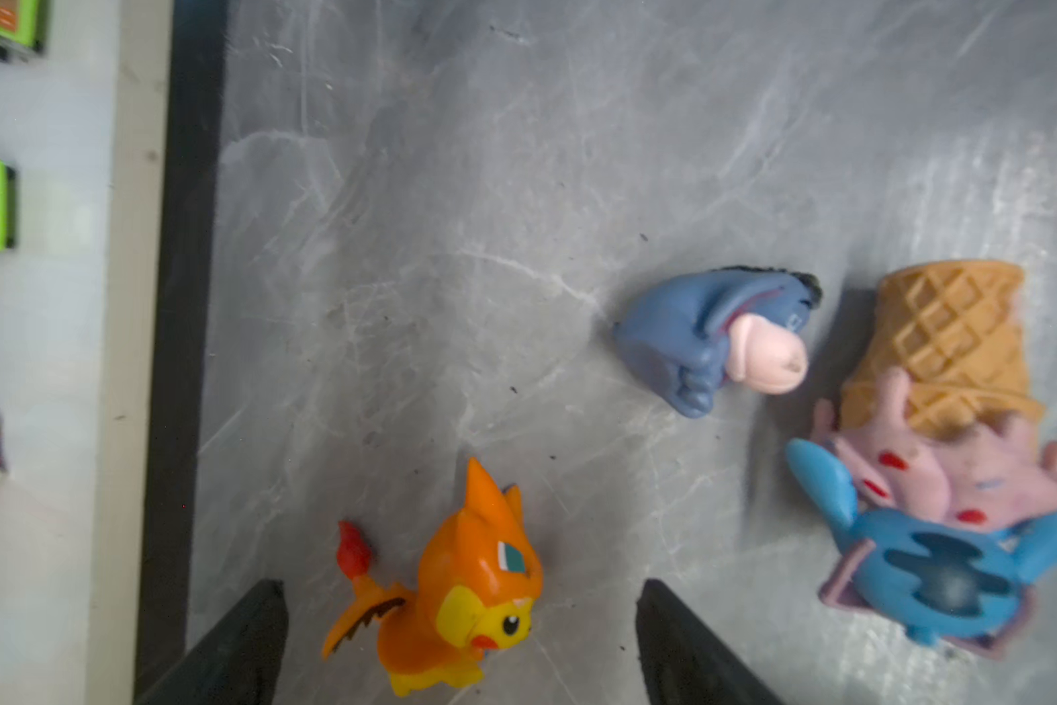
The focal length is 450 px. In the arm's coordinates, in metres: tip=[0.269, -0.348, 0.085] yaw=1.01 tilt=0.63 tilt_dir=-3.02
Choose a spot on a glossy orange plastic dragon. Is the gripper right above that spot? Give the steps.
Glossy orange plastic dragon: pixel (465, 615)
Going straight down, the gripper lands at: (525, 529)
Gap right in the picture ≈ -0.013 m
Gap up in the picture ≈ -0.019 m
Picture right, in the arm's axes = (cos(yaw), sin(yaw)) = (cos(1.01), sin(1.01)) = (0.532, 0.847)
Picture up, in the arm's axes = (-sin(yaw), cos(yaw)) = (-0.847, 0.532)
Move = gap right × picture right + gap up × picture up = -0.013 × (0.532, 0.847) + (-0.019) × (-0.847, 0.532) = (0.009, -0.021) m
Goal = tip + move = (0.269, -0.348) + (0.009, -0.021) = (0.278, -0.369) m
Distance to move = √(0.009² + (-0.021)²) = 0.023 m
Lined up (within 0.02 m)? 0.023 ≥ 0.02, so no
